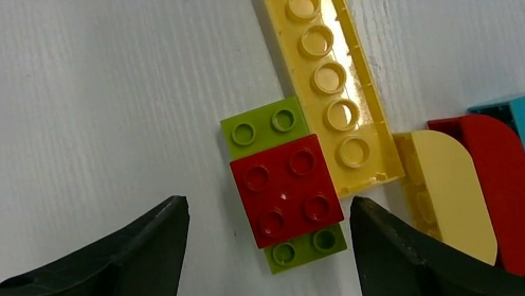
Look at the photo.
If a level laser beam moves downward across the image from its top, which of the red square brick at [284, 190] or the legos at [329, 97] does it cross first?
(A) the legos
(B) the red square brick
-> (A) the legos
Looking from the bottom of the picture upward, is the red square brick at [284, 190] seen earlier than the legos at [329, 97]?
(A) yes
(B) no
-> (A) yes
